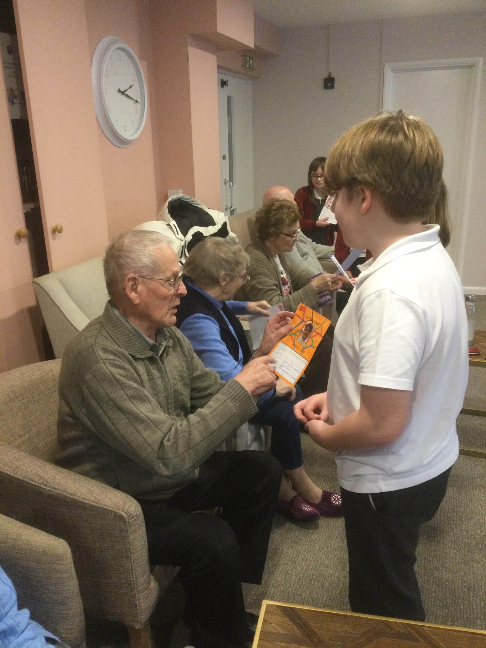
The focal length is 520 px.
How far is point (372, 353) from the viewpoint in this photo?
0.85m

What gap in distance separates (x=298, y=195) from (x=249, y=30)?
1.24 metres

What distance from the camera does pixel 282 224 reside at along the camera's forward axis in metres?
2.61

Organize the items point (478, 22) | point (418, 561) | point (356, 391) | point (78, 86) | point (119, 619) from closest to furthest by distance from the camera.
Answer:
point (356, 391)
point (119, 619)
point (418, 561)
point (78, 86)
point (478, 22)

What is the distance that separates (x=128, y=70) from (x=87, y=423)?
244 centimetres

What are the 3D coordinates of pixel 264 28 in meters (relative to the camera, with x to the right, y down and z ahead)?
(0.19, -2.64, 4.66)

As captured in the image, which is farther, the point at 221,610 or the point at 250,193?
the point at 250,193

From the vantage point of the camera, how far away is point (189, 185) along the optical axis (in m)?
3.46

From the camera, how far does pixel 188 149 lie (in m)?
3.40

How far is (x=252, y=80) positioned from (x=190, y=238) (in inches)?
129

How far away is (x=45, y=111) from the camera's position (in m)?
2.00

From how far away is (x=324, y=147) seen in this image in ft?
17.3

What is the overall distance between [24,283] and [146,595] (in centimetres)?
131

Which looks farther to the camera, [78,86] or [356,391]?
[78,86]

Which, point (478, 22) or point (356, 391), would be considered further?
point (478, 22)

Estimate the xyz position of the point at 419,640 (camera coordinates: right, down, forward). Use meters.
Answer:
(0.32, 0.57, 0.93)

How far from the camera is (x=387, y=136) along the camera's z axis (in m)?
0.85

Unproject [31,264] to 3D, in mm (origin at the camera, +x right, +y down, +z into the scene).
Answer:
(-870, -243, 2137)

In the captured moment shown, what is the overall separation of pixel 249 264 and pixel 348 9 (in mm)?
3380

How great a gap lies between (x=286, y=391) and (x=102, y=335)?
31.5 inches

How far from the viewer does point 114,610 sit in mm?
1242

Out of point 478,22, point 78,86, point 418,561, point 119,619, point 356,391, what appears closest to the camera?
point 356,391

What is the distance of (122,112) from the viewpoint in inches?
116
